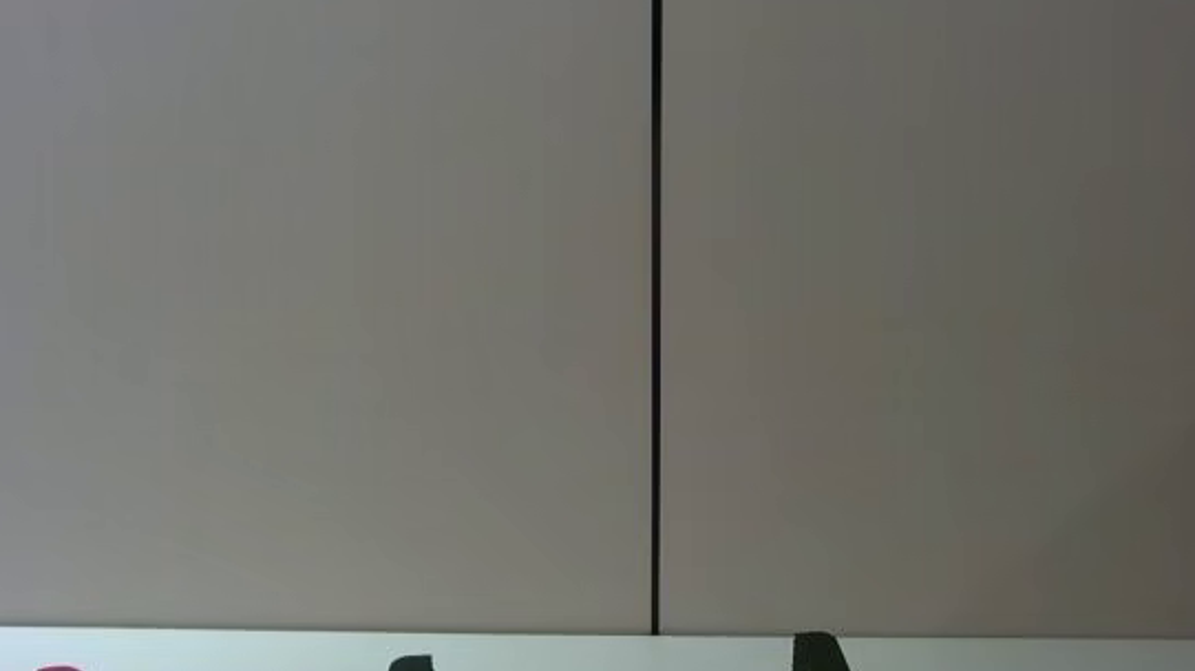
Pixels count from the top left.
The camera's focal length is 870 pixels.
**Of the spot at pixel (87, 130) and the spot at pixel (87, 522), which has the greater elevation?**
spot at pixel (87, 130)

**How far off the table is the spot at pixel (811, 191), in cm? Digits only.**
24.7

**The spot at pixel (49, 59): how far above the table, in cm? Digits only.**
30.6

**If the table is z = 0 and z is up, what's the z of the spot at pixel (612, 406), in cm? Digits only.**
14.2

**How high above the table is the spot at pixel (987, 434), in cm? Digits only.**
12.9

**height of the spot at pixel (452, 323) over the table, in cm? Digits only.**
18.5

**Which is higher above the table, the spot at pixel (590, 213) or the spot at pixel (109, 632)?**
spot at pixel (590, 213)

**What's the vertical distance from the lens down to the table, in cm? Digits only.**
34.5

